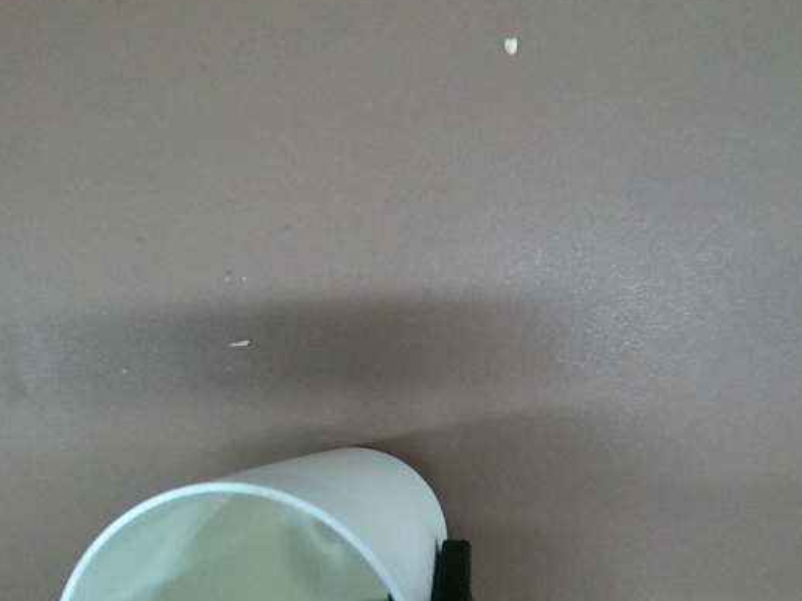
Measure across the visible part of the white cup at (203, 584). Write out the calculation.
Actual size ~ 7.5 cm
Edge pixels: (67, 584), (430, 586)
Apparent size = sqrt((430 - 67)**2 + (586 - 584)**2) = 363 px
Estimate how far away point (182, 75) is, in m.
0.189
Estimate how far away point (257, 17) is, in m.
0.188
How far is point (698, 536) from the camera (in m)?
0.192
